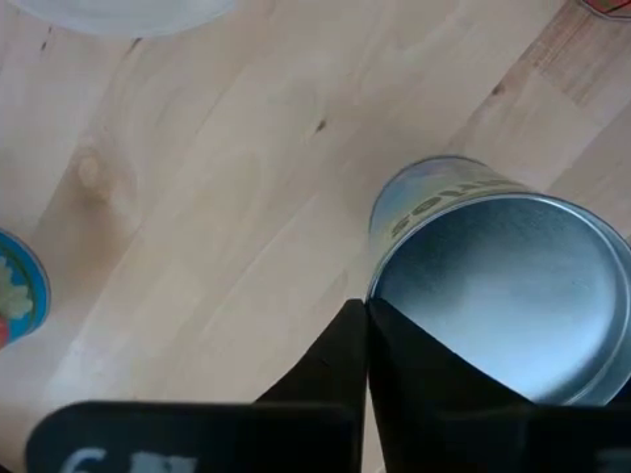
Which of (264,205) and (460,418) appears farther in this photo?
(264,205)

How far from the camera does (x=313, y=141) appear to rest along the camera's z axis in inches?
7.80

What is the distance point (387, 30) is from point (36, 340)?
0.827 feet

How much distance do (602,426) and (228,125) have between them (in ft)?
0.624

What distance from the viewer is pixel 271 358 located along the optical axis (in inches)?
9.23

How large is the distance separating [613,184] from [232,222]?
180mm

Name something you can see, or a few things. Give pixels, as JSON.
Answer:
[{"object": "blue-labelled can", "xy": [510, 309]}]

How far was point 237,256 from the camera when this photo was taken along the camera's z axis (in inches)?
8.61

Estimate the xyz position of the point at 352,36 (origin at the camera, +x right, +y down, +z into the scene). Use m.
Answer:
(0.016, -0.086, 0.183)

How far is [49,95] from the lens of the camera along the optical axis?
20.5 cm

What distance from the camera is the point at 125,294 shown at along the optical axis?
0.760 feet

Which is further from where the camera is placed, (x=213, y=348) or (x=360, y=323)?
(x=213, y=348)

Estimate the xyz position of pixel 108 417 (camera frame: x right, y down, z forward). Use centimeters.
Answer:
(-1.7, 1.5, 3.6)

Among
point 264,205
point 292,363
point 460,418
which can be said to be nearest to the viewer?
point 460,418

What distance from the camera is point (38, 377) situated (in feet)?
0.835

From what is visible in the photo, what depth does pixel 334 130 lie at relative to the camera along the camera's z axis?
196mm

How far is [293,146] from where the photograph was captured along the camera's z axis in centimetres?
20.0

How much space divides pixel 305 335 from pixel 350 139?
0.345 ft
